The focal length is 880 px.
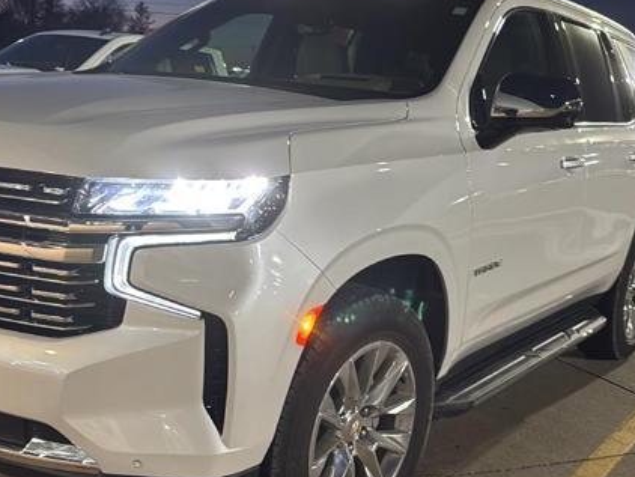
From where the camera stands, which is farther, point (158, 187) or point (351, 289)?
point (351, 289)

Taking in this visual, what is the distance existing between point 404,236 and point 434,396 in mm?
769

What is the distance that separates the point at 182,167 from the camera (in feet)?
7.97

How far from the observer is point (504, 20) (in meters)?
3.98

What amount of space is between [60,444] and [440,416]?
1629 mm

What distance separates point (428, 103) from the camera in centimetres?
336

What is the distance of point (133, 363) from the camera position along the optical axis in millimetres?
2383

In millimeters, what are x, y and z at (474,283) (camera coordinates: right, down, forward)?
(629, 181, 3538)

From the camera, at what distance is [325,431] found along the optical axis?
2943 millimetres

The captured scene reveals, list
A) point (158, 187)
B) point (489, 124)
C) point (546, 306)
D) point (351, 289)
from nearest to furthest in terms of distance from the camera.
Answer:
point (158, 187)
point (351, 289)
point (489, 124)
point (546, 306)

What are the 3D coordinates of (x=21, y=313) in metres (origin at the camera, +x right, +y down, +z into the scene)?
(-0.84, 0.21, 2.47)

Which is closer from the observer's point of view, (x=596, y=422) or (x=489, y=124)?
(x=489, y=124)

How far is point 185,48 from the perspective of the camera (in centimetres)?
445

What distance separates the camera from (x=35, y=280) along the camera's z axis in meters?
2.42

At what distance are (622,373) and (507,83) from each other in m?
2.75

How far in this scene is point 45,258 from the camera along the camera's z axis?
2377 mm

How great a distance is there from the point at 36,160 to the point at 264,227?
0.65 meters

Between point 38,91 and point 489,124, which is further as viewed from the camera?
point 489,124

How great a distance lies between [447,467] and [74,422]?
79.8 inches

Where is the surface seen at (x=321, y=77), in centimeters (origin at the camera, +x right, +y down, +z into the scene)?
(2, -73, 400)

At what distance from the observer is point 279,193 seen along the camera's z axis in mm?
2538

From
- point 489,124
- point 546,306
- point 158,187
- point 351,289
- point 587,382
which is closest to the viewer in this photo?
point 158,187

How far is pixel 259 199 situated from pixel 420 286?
111cm
